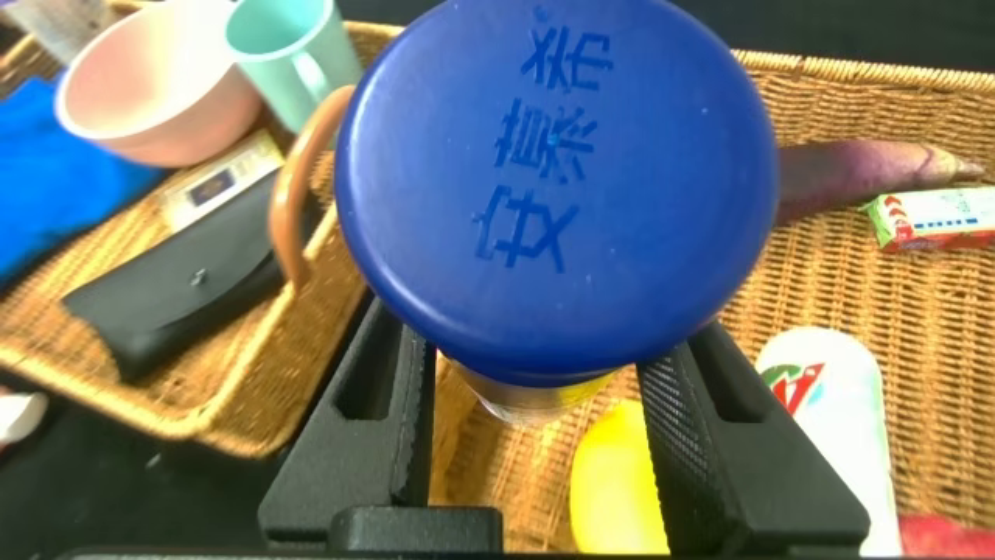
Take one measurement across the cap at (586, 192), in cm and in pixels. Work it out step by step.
Physical size ≈ 5.5 cm
Endpoints: (336, 192), (776, 192)
Size in pixels = 776 − 336 = 440 px
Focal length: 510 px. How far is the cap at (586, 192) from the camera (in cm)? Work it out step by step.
Distance = focal length × physical size / size in pixels = 510 × 5.5 / 440 = 6.4 cm
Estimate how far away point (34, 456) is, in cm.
32.8
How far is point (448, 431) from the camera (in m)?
0.259
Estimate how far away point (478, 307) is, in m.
0.058
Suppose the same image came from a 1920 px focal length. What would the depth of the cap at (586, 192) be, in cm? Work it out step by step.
Distance = focal length × physical size / size in pixels = 1920 × 5.5 / 440 = 24.0 cm
